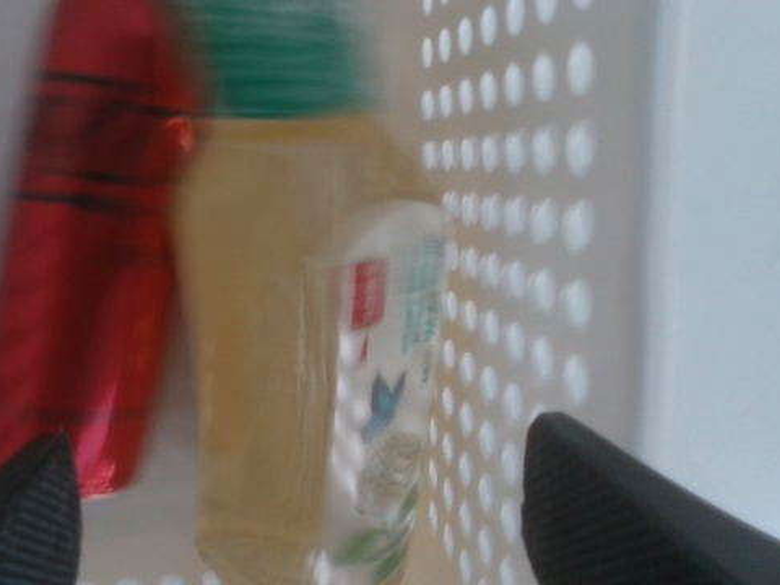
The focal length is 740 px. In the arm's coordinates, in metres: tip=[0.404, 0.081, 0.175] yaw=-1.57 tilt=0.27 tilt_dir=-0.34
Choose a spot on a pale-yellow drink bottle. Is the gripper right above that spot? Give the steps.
Pale-yellow drink bottle: pixel (291, 340)
Where the gripper would land: (281, 405)
Offset right in the picture ≈ 0.003 m
Offset up in the picture ≈ 0.015 m
Picture right, in the arm's axes = (cos(yaw), sin(yaw)) = (cos(-1.57), sin(-1.57)) = (0.001, -1.000)
Picture up, in the arm's axes = (-sin(yaw), cos(yaw)) = (1.000, 0.001)
Move = offset right · picture right + offset up · picture up = 0.003 · (0.001, -1.000) + 0.015 · (1.000, 0.001) = (0.015, -0.003) m
Goal = tip + move = (0.404, 0.081) + (0.015, -0.003) = (0.419, 0.078) m
Distance to move = √(0.015² + (-0.003)²) = 0.015 m
Lined up (within 0.02 m)? 0.015 < 0.02, so yes
